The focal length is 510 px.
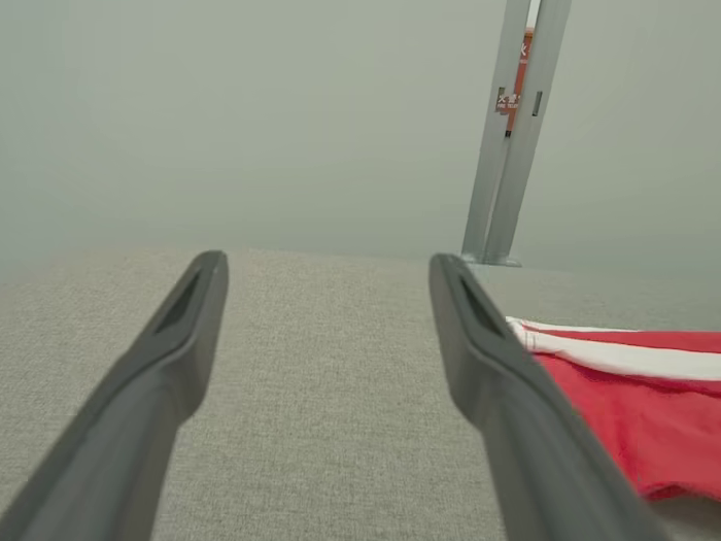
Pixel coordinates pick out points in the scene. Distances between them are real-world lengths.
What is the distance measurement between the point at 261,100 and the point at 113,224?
1.086 feet

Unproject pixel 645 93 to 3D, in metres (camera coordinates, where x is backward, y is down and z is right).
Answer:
(-0.714, -0.246, 0.393)

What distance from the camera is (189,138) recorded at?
73.2cm

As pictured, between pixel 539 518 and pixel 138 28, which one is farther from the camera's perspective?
pixel 138 28

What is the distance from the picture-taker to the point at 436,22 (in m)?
0.664

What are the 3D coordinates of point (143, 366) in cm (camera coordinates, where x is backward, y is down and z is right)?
(-7.3, 1.4, -3.3)

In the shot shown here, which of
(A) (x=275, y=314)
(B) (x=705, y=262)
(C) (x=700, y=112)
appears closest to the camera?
(A) (x=275, y=314)

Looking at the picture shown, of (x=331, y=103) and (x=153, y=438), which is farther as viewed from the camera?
(x=331, y=103)

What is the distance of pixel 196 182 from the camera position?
2.516 feet

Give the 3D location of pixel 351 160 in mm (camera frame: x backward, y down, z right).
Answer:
(-754, -168, -13)

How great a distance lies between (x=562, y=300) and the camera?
1.498 ft

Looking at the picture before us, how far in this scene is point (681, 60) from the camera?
2.273 ft

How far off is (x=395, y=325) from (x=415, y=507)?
6.07 inches

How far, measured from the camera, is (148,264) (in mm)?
466

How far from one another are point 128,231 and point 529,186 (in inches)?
25.46

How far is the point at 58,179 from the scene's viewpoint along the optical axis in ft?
2.490

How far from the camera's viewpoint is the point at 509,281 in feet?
1.596

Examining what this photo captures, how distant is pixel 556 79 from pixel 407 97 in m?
0.204

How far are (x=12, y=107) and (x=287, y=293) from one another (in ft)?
2.000

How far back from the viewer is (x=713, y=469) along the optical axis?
265 millimetres

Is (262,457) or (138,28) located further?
(138,28)

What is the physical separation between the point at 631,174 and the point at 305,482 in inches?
27.95

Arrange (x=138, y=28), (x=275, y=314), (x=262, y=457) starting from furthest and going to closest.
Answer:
(x=138, y=28), (x=275, y=314), (x=262, y=457)
